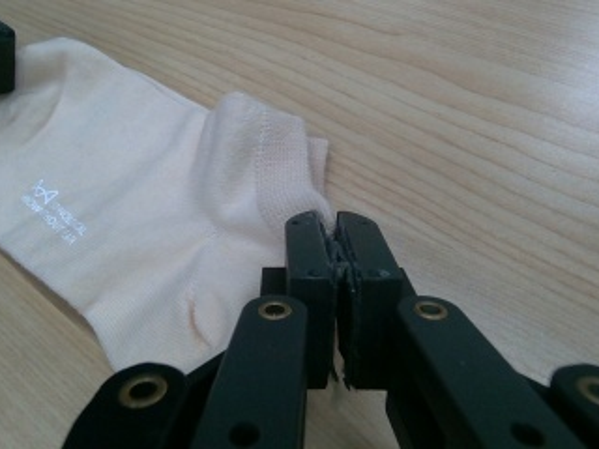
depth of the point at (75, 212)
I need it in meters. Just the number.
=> 0.136
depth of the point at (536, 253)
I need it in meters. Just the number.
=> 0.123
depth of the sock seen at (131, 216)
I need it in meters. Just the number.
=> 0.128
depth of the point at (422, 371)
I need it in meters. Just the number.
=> 0.061
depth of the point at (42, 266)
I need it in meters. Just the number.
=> 0.126
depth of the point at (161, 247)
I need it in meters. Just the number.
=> 0.115
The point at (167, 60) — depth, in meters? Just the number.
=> 0.186
